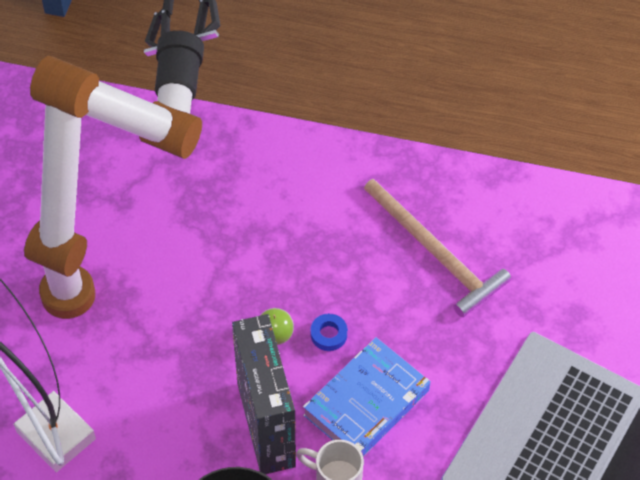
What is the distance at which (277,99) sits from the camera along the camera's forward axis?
3.526 metres

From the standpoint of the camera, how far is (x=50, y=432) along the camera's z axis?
2.344 meters

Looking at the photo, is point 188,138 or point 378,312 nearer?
point 188,138

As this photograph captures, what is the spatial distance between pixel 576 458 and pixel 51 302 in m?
0.892

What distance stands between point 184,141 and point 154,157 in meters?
0.379

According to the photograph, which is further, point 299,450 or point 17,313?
point 17,313

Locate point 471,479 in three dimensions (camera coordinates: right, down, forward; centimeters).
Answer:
(23.7, 37.5, 233.2)

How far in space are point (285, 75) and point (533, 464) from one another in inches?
58.67

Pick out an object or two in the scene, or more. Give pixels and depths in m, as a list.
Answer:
- mug (335, 461): 2.355 m
- box (265, 394): 2.191 m

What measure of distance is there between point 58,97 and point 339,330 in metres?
0.625

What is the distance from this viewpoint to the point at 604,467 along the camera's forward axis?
234.2 centimetres

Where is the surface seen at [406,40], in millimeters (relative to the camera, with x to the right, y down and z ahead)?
(211, -486, 3626)

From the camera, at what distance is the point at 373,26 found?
11.972ft

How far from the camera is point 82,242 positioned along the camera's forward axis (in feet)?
7.807

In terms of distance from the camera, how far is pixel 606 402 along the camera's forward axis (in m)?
2.404

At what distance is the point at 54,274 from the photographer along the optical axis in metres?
2.406

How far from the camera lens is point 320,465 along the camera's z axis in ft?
7.632

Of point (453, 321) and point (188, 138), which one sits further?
point (453, 321)
